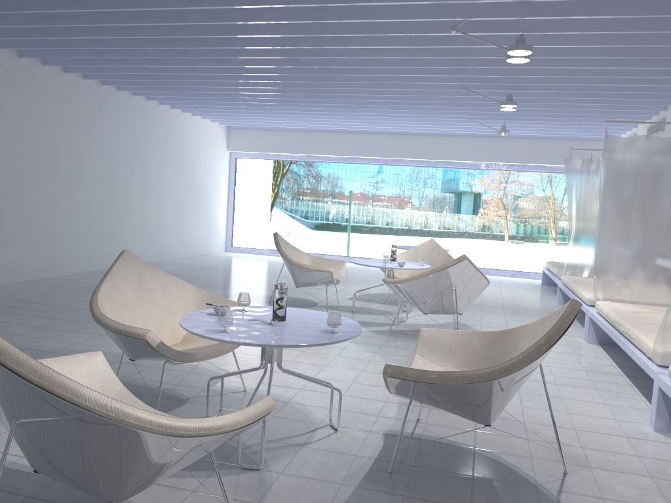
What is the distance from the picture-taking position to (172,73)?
661cm

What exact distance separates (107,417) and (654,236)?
4.97m

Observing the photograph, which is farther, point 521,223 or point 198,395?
point 521,223

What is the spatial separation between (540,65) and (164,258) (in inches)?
257

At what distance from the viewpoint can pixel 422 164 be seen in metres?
10.6

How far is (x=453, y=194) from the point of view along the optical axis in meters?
12.1

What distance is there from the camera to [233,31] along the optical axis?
4.91 m

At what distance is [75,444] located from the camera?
150 cm

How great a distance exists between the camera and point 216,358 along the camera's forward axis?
3935 mm

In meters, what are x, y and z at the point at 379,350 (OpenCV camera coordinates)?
(0.34, 0.76, 4.44)

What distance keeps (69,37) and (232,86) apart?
7.23ft

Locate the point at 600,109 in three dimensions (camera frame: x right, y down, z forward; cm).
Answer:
(325, -174, 712)

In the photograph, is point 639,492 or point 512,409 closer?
point 639,492

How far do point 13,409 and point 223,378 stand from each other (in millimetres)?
1457

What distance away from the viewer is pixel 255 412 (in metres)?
1.73

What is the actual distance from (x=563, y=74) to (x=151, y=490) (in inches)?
203

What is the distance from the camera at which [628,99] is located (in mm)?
6417

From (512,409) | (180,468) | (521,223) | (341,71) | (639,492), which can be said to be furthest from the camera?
(521,223)

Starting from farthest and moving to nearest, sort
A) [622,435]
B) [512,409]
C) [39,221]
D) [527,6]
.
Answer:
[39,221] > [527,6] > [512,409] > [622,435]

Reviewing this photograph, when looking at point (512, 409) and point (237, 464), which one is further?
point (512, 409)

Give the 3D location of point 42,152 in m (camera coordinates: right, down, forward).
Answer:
(-3.39, -1.14, 6.73)

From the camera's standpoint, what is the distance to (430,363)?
2897 millimetres

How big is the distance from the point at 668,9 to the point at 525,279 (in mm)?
6726
